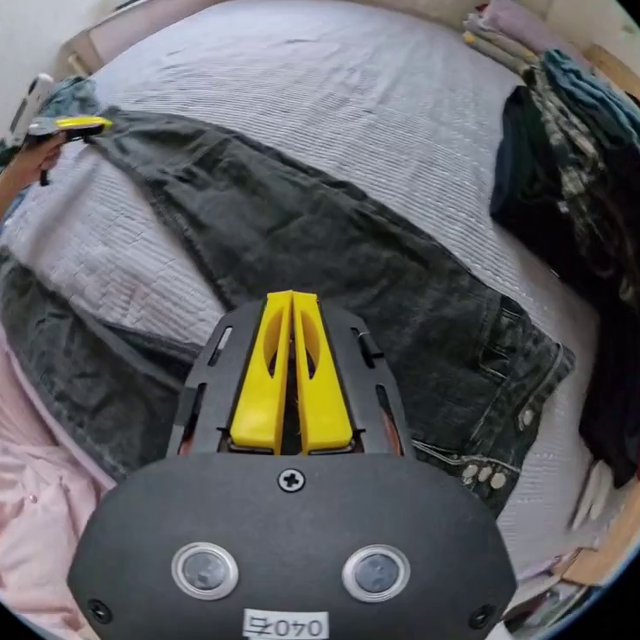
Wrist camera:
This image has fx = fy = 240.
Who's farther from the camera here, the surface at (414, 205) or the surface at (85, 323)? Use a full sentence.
Given the surface at (414, 205) and the surface at (85, 323), the farther one from the lens is the surface at (414, 205).
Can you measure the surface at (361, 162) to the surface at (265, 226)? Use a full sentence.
The segment joining the surface at (361, 162) and the surface at (265, 226) has a length of 184 mm.
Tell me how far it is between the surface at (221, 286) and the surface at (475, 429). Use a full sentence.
The Euclidean distance from the surface at (221, 286) to the surface at (475, 429) measures 322 mm.
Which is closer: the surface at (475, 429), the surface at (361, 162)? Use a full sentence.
Depth-wise, of the surface at (475, 429) and the surface at (361, 162), the nearer is the surface at (475, 429).
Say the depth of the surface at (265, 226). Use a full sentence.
The surface at (265, 226) has a depth from the camera of 266 mm.
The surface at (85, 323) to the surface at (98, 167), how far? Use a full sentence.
The straight-line distance between the surface at (85, 323) and the surface at (98, 167) is 343 mm.
